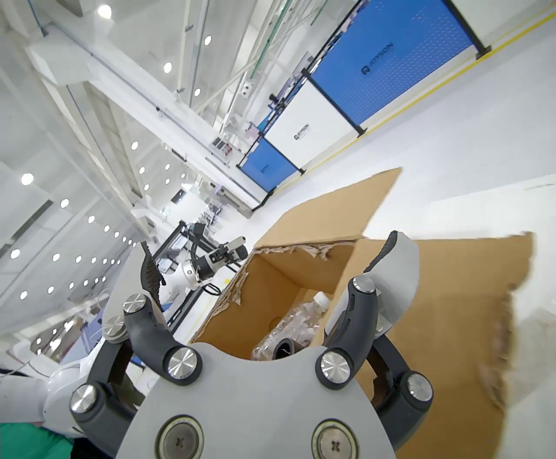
1. Please identify which of the surface at (x=332, y=53) and the plastic bottle at pixel (x=299, y=319) is nearest the camera.
The plastic bottle at pixel (x=299, y=319)
2. Q: distance between the plastic bottle at pixel (x=299, y=319) and the dark cylinder at pixel (x=285, y=347)? Roughly is fine. Say it as you would aloud.
Six centimetres
3. I want the one farther from the camera, the dark cylinder at pixel (x=285, y=347) or the surface at (x=245, y=306).
The surface at (x=245, y=306)
